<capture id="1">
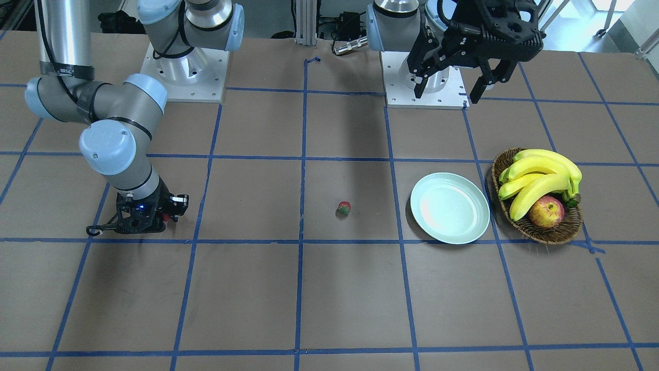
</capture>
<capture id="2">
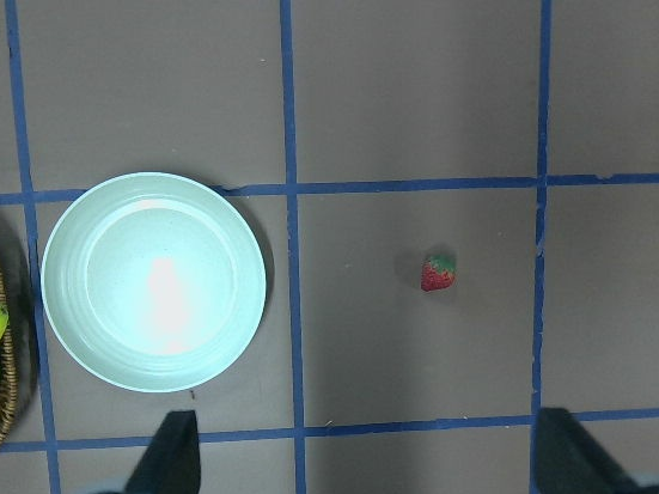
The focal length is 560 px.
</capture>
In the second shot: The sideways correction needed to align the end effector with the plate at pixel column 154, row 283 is 0.176 m left.
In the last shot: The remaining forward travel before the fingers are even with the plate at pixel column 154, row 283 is 0.351 m.
